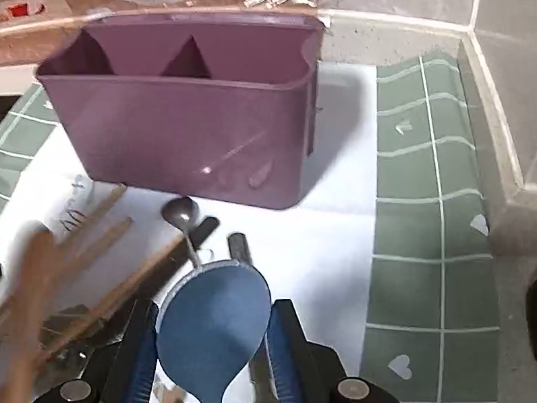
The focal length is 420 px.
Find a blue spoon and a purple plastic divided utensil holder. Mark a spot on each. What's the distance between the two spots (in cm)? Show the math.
Blue spoon: pixel (213, 318), depth ~ 12.2 cm
Purple plastic divided utensil holder: pixel (175, 102), depth ~ 23.8 cm
Offset in the image plane ~ 9.6 cm
Depth offset = 23.8 - 12.2 = 11.6 cm
Total distance = sqrt(offset in the image plane**2 + depth offset**2) = sqrt(9.6**2 + 11.6**2) = 15.1 cm
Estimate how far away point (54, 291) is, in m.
0.276
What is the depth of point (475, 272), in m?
0.219
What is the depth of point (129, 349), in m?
0.094
